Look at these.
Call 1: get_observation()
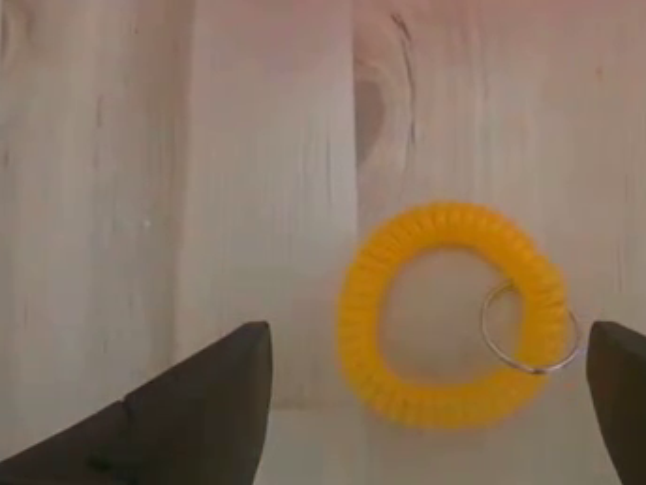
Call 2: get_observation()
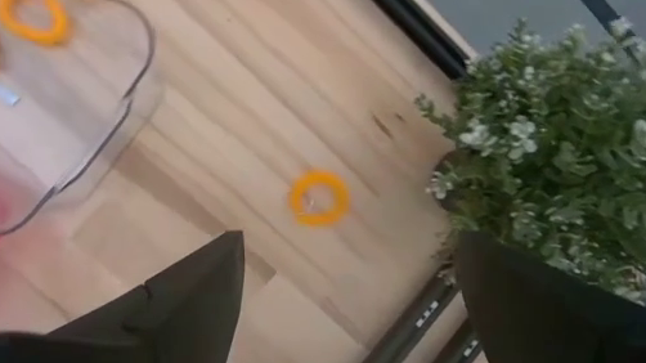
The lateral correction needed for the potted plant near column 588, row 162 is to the right.
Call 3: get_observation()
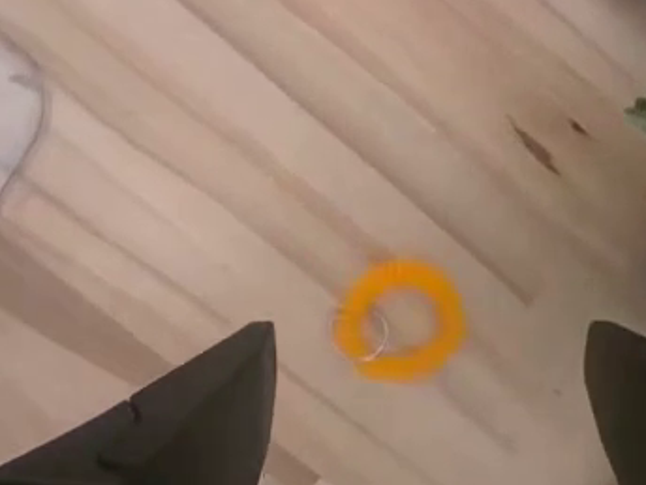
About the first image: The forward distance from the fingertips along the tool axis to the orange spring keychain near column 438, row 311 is 1.4 inches.
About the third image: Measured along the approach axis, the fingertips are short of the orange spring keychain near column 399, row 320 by 5.3 inches.
